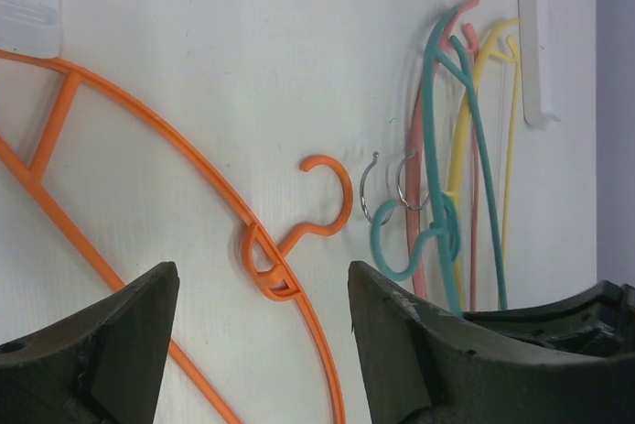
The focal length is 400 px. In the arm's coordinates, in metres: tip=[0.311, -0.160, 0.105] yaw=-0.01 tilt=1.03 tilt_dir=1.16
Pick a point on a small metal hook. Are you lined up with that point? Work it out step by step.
Small metal hook: pixel (375, 155)
Spot straight below the gripper: (172, 257)
Gap right in the picture ≈ 0.157 m
Gap up in the picture ≈ 0.073 m
Picture right, in the arm's axes = (cos(yaw), sin(yaw)) = (cos(-0.01), sin(-0.01)) = (1.000, -0.010)
Picture up, in the arm's axes = (-sin(yaw), cos(yaw)) = (0.010, 1.000)
Move = gap right · picture right + gap up · picture up = 0.157 · (1.000, -0.010) + 0.073 · (0.010, 1.000) = (0.158, 0.071) m
Goal = tip + move = (0.311, -0.160) + (0.158, 0.071) = (0.469, -0.089) m
Distance to move = √(0.158² + 0.071²) = 0.173 m
Lined up (within 0.02 m)? 0.173 ≥ 0.02, so no
